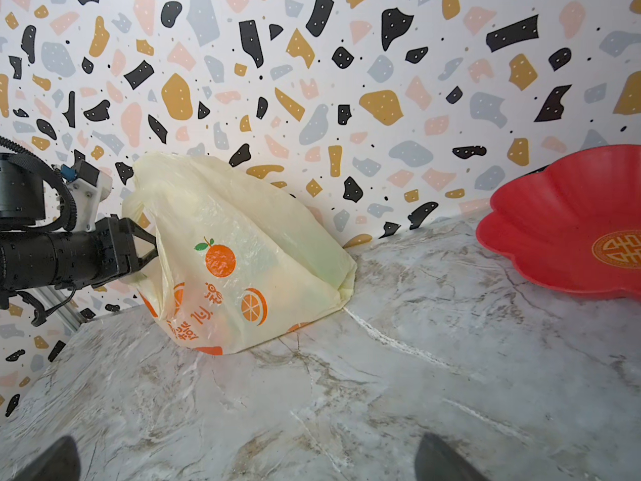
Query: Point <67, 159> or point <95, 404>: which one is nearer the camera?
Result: point <95, 404>
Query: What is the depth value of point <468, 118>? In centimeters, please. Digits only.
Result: 53.9
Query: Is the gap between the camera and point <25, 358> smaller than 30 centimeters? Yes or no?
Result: No
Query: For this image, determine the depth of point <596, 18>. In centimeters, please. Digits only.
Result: 48.2
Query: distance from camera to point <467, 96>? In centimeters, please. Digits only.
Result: 52.6
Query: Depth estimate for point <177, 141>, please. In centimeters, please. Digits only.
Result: 56.9
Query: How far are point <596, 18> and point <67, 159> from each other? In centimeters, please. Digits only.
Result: 80.9
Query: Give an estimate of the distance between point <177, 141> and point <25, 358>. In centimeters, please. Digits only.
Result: 61.8
